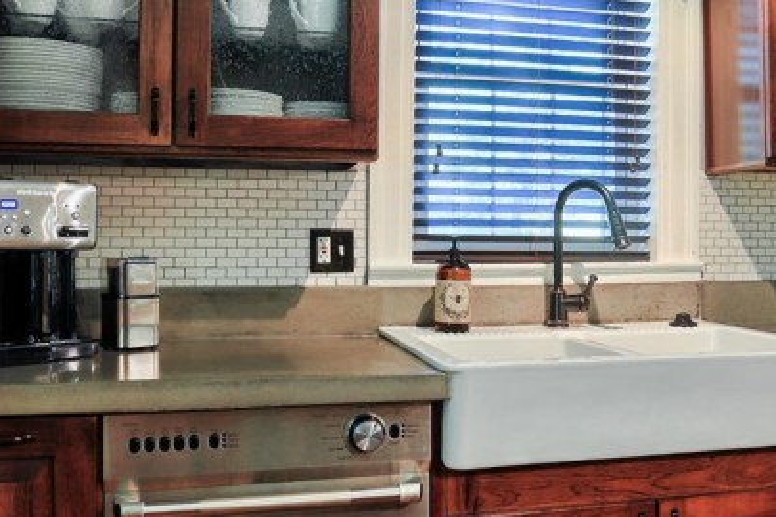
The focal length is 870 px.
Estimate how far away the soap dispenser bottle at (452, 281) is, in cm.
223.2
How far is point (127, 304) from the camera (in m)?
1.92
